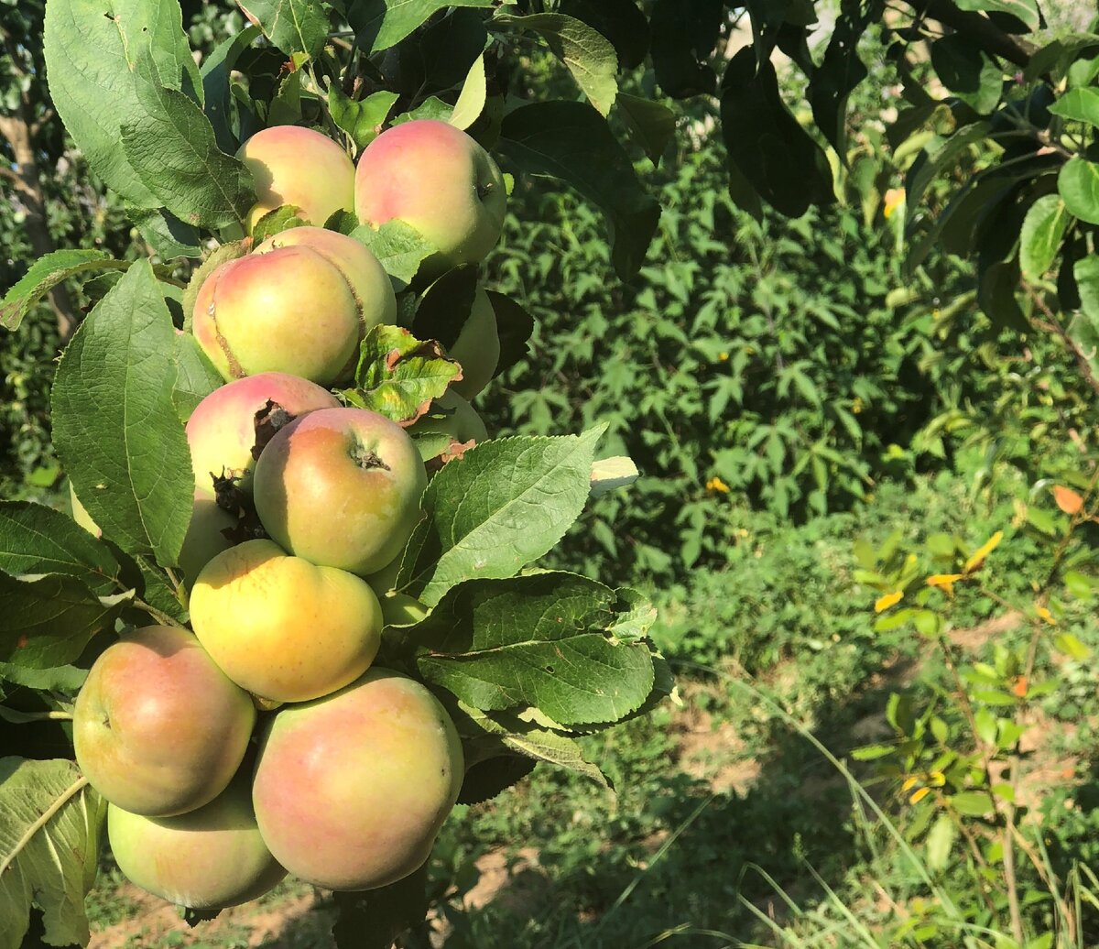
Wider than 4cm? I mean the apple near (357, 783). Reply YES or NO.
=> YES
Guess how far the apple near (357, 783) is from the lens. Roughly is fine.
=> 52cm
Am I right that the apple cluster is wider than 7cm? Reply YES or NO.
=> YES
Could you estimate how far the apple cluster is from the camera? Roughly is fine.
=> 54cm
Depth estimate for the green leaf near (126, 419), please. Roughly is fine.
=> 52cm
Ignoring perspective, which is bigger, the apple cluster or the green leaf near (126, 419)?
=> the apple cluster
